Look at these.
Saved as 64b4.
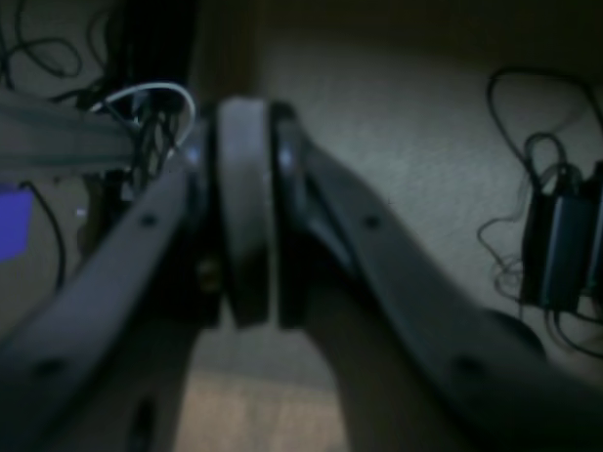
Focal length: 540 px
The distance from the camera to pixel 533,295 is 31.9 inches.
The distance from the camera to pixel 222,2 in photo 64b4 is 27.4 inches.
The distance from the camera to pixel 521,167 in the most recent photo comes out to 31.3 inches.
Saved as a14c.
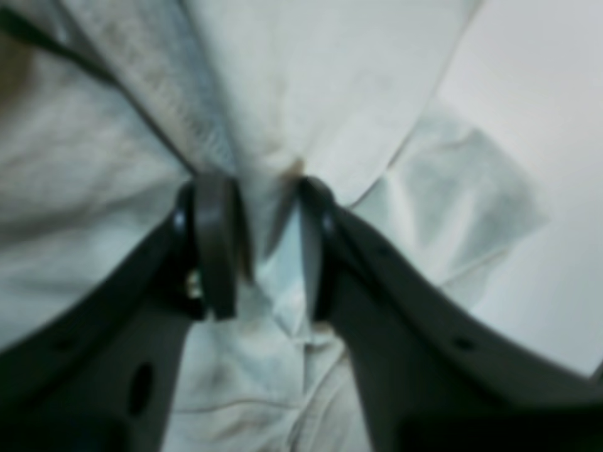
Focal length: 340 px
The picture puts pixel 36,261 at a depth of 4.5 inches.
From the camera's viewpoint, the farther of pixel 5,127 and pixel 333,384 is pixel 333,384.
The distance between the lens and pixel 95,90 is 4.1 inches.
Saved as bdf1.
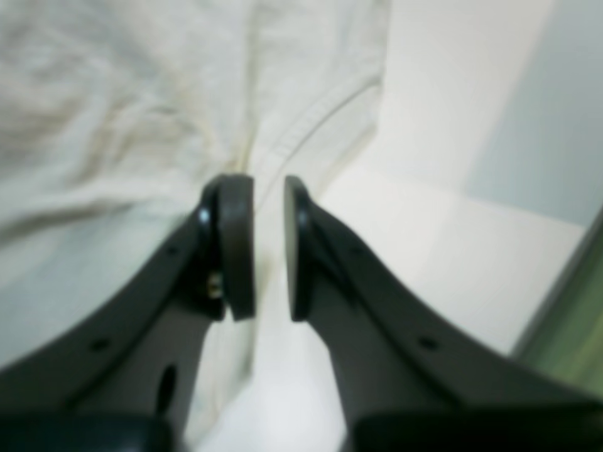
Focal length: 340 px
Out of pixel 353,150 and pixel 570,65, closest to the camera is pixel 353,150.
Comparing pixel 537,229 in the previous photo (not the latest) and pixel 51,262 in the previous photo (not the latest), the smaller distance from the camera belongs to pixel 51,262 in the previous photo (not the latest).
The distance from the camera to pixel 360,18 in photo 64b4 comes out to 28.6 inches.
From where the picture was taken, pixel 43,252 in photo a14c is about 4.5 inches away.
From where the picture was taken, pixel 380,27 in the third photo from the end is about 28.8 inches away.
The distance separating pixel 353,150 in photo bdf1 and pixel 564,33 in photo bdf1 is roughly 6.7 inches.
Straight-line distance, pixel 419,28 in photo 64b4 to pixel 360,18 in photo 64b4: 3.4 inches.
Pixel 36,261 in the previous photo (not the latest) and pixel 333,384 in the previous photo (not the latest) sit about 5.5 inches from each other.
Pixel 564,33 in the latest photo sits 9.0 inches from the camera.
